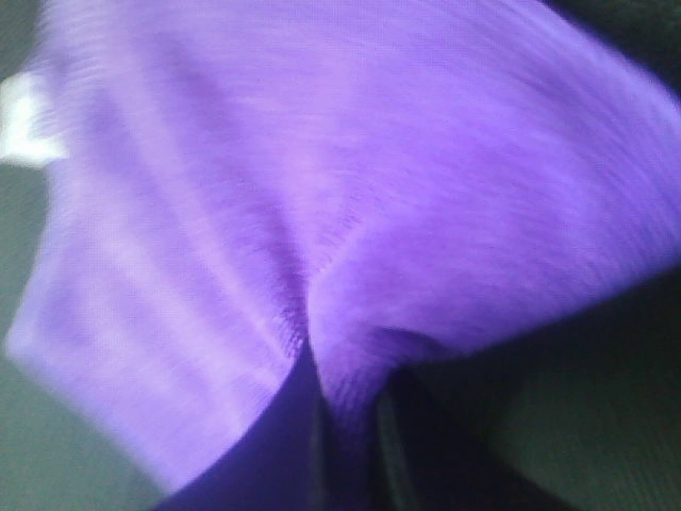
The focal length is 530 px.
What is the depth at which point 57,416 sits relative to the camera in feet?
0.78

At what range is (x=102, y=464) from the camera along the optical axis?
23.1 centimetres

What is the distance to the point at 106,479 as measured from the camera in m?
0.23

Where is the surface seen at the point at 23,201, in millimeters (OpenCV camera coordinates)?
(-125, -14, 213)

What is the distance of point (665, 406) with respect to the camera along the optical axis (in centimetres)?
12.9

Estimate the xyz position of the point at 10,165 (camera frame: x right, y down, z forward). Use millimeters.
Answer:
(-130, -28, 211)

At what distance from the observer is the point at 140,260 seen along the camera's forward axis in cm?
18.8

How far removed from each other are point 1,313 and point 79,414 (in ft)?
0.19

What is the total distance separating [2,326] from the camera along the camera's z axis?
0.24m

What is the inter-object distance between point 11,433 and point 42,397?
0.04 metres

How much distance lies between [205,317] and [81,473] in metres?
0.12

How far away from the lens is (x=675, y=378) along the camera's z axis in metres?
0.13

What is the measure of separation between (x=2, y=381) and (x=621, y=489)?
0.26m

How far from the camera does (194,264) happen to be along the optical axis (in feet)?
0.58
